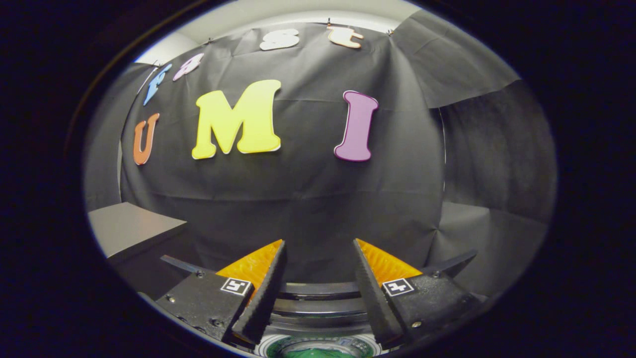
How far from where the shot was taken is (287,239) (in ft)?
1.779

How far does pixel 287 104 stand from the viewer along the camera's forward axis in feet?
1.554

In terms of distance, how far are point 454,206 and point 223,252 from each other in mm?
932

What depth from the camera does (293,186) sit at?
52.7cm

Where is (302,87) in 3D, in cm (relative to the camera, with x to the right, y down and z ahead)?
(-7.0, -38.0, 46.9)

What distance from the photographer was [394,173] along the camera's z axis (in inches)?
21.16

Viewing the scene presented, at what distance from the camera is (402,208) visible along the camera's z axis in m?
0.531

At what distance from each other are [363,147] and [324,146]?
0.136 m

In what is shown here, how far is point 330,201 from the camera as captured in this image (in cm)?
54.9

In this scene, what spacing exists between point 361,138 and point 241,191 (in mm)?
465

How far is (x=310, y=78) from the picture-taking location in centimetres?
46.7

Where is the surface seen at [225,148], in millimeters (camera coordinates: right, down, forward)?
(-335, -127, 468)

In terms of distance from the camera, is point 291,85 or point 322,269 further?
point 322,269

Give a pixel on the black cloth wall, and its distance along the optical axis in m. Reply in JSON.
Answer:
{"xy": [318, 199], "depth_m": 0.543}

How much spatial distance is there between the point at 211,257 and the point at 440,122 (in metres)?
1.170

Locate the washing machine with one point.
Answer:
(318, 303)

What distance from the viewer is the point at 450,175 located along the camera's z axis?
0.456 metres
